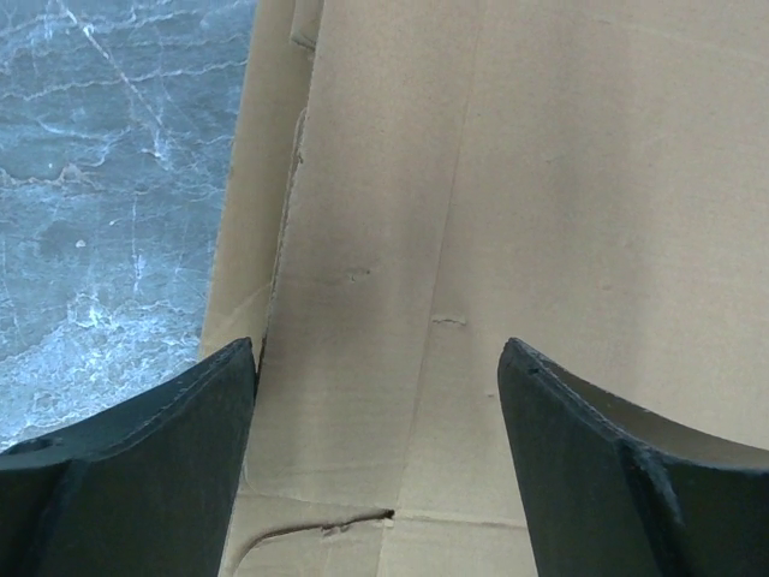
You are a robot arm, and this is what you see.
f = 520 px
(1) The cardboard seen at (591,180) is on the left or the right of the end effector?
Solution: right
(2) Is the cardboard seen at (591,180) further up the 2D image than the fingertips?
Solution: yes
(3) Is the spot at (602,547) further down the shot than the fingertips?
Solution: yes
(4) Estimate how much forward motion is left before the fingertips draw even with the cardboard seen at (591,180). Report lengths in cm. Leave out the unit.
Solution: 6.5
